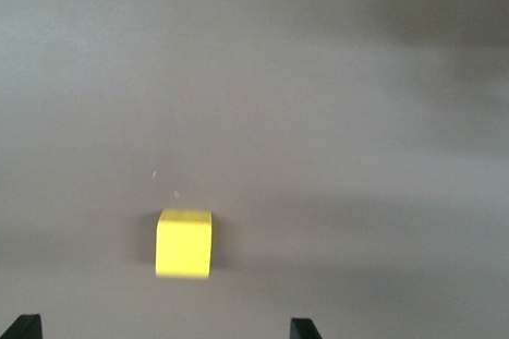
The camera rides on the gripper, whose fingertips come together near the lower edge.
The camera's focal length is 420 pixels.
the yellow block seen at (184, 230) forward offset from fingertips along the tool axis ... 21.3 cm
